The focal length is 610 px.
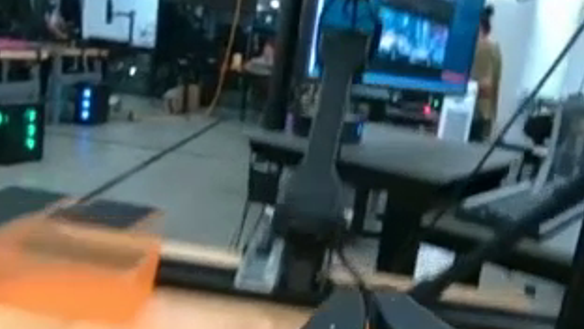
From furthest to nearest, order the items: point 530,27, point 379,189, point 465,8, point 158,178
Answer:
point 530,27 > point 158,178 > point 465,8 > point 379,189

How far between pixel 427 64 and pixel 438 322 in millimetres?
1456

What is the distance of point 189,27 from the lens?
612.4 centimetres

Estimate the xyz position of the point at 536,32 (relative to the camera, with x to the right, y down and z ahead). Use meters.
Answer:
(2.099, -1.125, 5.250)

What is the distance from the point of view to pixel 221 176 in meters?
5.15

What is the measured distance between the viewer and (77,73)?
6.30 m

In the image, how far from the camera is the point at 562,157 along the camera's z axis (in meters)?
3.81

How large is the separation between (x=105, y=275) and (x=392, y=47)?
90.4 centimetres

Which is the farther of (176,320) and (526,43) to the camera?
(526,43)

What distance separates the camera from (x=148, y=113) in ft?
22.26

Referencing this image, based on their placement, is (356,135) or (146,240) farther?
(356,135)

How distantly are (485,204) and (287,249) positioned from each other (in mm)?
484

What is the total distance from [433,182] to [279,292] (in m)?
0.42

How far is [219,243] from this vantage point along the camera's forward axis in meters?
3.52

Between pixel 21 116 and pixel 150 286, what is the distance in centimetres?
442.1

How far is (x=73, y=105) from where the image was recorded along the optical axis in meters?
6.30

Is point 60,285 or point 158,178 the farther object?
point 158,178

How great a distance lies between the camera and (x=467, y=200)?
113.5 cm

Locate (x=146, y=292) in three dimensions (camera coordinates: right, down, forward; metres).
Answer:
(-0.172, 0.153, 0.715)

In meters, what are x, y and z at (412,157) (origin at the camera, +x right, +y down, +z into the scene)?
(0.250, -0.012, 1.254)

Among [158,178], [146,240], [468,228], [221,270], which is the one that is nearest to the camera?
[146,240]

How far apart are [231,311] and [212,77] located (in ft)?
18.98

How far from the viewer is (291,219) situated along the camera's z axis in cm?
75.6
